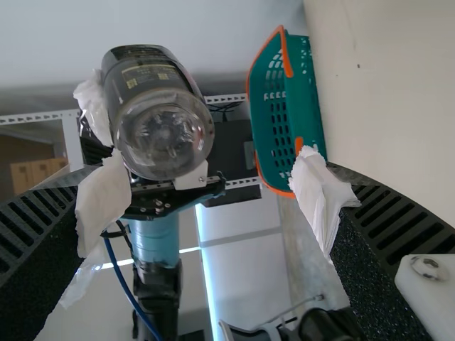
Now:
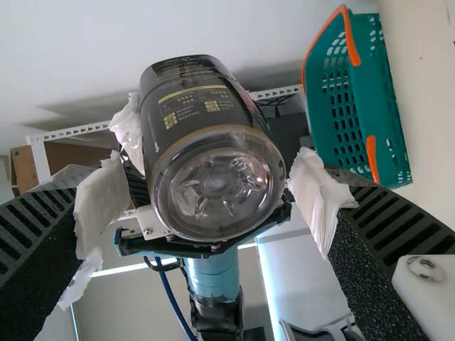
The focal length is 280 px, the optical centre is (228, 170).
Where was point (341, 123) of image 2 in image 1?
[279, 129]
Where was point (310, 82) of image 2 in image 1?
[253, 90]
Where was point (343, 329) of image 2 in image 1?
[278, 327]
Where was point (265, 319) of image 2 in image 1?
[205, 321]
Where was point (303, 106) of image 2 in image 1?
[248, 113]
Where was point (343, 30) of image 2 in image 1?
[281, 46]
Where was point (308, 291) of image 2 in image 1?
[248, 293]
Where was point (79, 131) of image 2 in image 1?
[15, 120]
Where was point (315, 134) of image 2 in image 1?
[256, 137]
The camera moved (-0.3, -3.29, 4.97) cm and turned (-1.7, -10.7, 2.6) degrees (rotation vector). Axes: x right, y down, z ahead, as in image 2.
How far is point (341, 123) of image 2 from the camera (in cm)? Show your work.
In image 1: (279, 129)
Lens distortion: small
With the camera's turn undone = (279, 129) rotated by (1.7, 10.7, -2.6) degrees = (334, 114)
Parallax in y = 114 − 123 = -9 px, too small to triangulate
Estimated depth ≈ 72.7 cm
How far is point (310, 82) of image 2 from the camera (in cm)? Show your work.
In image 1: (253, 90)
Lens distortion: small
With the camera's turn undone = (253, 90) rotated by (1.7, 10.7, -2.6) degrees = (304, 76)
Parallax in x = 304 − 310 = -6 px, too small to triangulate
Estimated depth ≈ 74.1 cm
